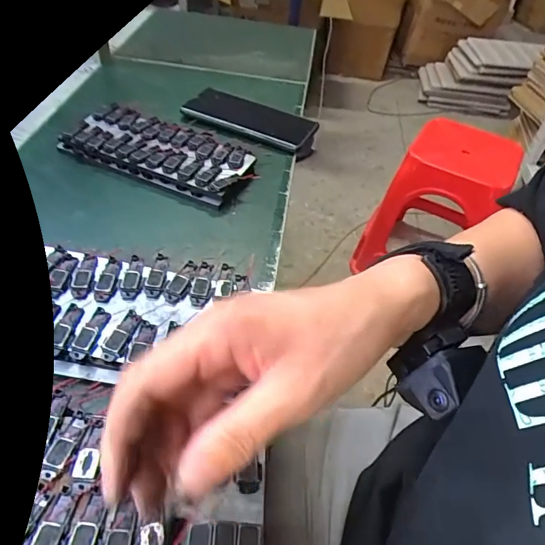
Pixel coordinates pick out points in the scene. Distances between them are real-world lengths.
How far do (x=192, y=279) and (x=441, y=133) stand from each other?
1027mm

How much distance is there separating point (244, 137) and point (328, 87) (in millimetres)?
1856

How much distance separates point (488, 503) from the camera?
0.18 metres

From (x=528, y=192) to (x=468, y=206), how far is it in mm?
909

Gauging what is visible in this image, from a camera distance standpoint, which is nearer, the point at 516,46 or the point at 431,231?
the point at 431,231

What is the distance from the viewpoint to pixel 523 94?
1.58 meters

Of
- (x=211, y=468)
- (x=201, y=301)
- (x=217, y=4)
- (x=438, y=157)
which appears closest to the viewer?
(x=211, y=468)

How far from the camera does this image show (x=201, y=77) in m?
0.68

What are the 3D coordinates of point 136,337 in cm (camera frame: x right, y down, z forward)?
(-9.5, 4.5, 31.1)

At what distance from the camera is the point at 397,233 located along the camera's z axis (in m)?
1.55

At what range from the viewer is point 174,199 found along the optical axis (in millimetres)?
447

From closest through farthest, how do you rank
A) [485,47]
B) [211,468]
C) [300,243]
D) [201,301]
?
1. [211,468]
2. [201,301]
3. [300,243]
4. [485,47]

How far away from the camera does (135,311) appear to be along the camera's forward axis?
12.67 inches

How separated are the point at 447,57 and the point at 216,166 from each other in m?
2.15

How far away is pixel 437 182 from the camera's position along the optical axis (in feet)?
3.70

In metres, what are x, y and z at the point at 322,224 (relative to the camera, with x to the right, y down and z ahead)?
(0.173, -0.168, 1.544)

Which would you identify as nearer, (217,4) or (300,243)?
(300,243)

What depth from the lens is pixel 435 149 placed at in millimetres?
1130

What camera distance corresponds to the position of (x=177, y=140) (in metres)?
0.49

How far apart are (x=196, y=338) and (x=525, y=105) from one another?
1790 millimetres

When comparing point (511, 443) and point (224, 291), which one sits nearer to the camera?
point (511, 443)

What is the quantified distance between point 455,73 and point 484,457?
2368mm

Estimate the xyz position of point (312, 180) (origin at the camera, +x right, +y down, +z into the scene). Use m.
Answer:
(0.149, -0.346, 1.669)
